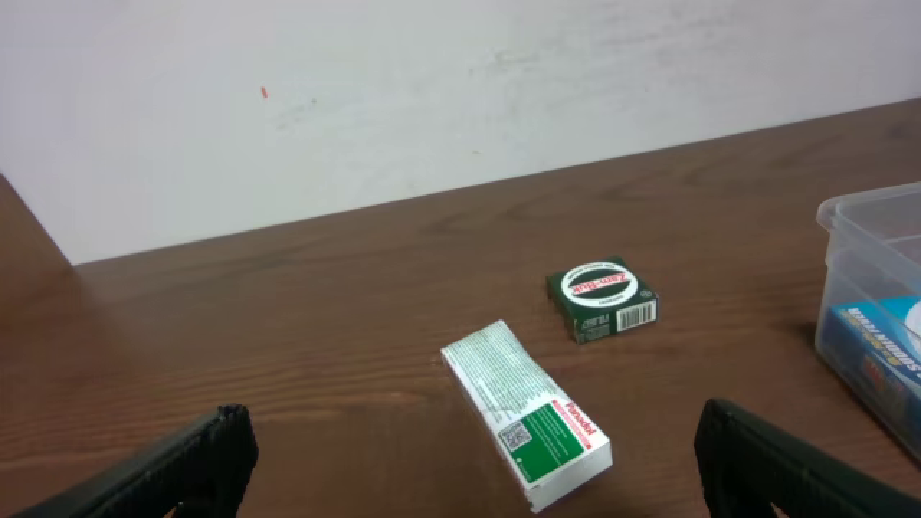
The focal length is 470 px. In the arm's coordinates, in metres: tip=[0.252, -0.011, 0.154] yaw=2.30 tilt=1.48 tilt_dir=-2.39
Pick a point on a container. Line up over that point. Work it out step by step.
Container: pixel (868, 335)
Spot straight below the gripper: below the image
Error right in the image ≈ 0.200 m
Error up in the image ≈ 0.127 m
Image right, in the arm's axes = (cos(yaw), sin(yaw)) = (cos(2.30), sin(2.30)) = (-0.666, 0.746)
Image up, in the arm's axes = (-sin(yaw), cos(yaw)) = (-0.746, -0.666)
Move = error right × image right + error up × image up = 0.200 × (-0.666, 0.746) + 0.127 × (-0.746, -0.666) = (-0.228, 0.065) m
New position = tip + move = (0.252, -0.011) + (-0.228, 0.065) = (0.024, 0.054) m
Length of the move = √((-0.228)² + 0.065²) = 0.237 m
Lined up to begin with (within 0.02 m)? 0.237 ≥ 0.02, so no
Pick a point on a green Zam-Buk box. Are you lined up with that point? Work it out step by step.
Green Zam-Buk box: pixel (606, 301)
Spot straight below the gripper: below the image
Error right in the image ≈ 0.081 m
Error up in the image ≈ 0.208 m
Image right, in the arm's axes = (cos(yaw), sin(yaw)) = (cos(2.30), sin(2.30)) = (-0.666, 0.746)
Image up, in the arm's axes = (-sin(yaw), cos(yaw)) = (-0.746, -0.666)
Move = error right × image right + error up × image up = 0.081 × (-0.666, 0.746) + 0.208 × (-0.746, -0.666) = (-0.209, -0.078) m
New position = tip + move = (0.252, -0.011) + (-0.209, -0.078) = (0.043, -0.089) m
Length of the move = √((-0.209)² + (-0.078)²) = 0.223 m
Lined up (within 0.02 m)? 0.223 ≥ 0.02, so no
